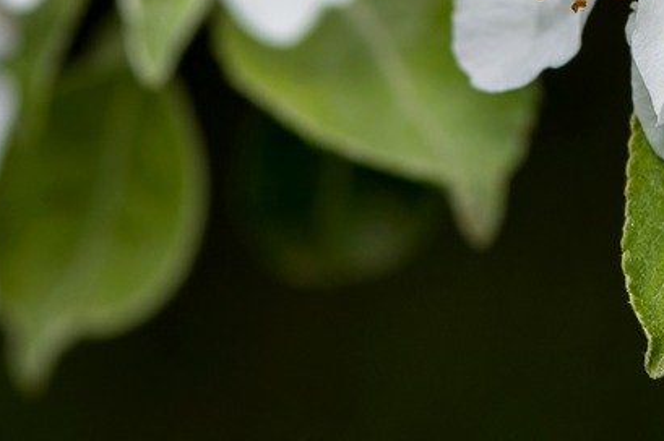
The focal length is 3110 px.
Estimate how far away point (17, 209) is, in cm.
31.2
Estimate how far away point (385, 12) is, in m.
0.293
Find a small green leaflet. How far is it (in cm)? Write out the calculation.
Pixel: (94, 213)
Endpoints: (28, 388), (138, 83)
Size in the image = sqrt((138 - 28)^2 + (388 - 83)^2) = 324 px
True size: about 3.2 cm
Distance = focal length * true size / size in the image = 3110 * 3.2 / 324 = 30.7 cm
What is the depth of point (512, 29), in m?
0.249
